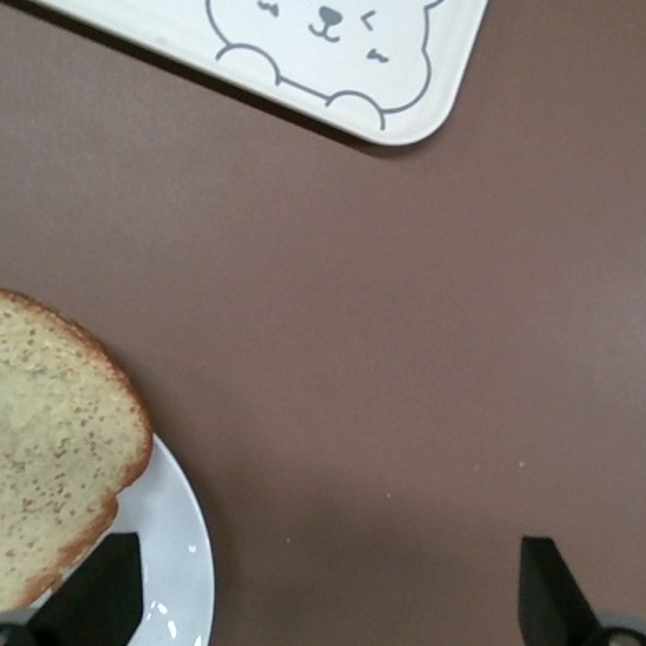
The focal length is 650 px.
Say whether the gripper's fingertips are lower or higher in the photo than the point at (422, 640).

higher

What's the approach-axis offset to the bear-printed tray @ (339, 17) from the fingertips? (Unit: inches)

7.0

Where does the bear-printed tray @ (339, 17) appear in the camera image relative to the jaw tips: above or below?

above

